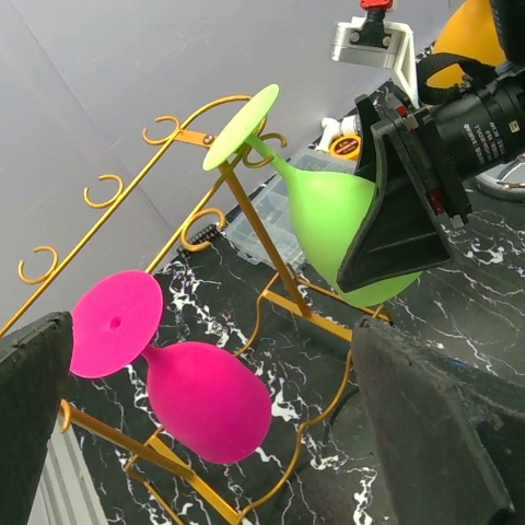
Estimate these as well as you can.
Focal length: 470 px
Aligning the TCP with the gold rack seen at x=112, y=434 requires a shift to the left.
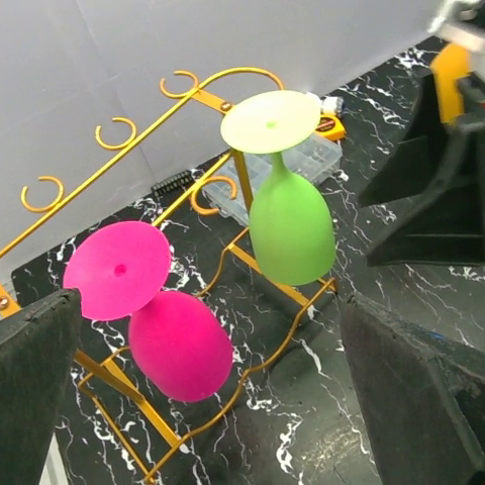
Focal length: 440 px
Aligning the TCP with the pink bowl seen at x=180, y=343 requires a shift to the left.
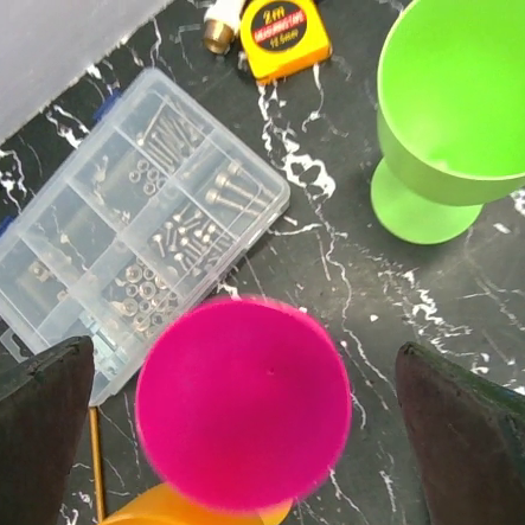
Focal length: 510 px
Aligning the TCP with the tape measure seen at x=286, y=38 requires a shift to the right.
